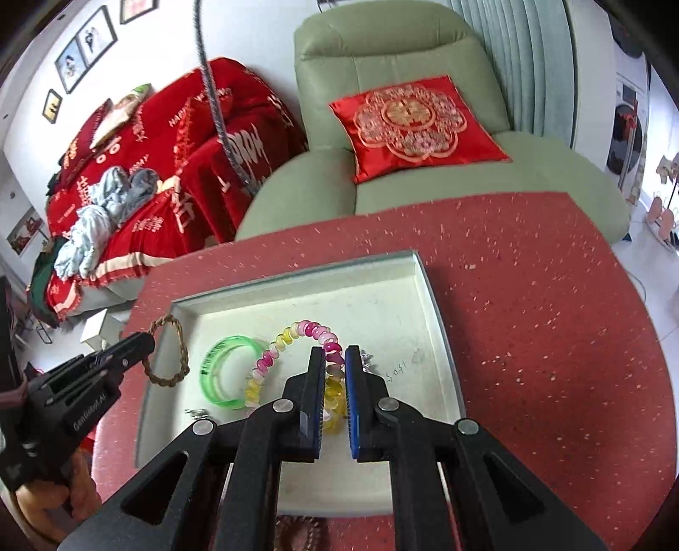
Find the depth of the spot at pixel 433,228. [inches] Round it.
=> 12 in.
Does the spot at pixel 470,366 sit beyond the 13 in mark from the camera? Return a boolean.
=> False
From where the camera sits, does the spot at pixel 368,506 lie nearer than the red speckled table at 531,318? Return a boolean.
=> True
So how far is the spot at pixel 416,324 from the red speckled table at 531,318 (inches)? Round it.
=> 5 in.
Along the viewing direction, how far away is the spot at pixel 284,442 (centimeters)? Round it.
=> 7 cm.
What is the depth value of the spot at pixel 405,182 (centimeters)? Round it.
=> 54 cm.
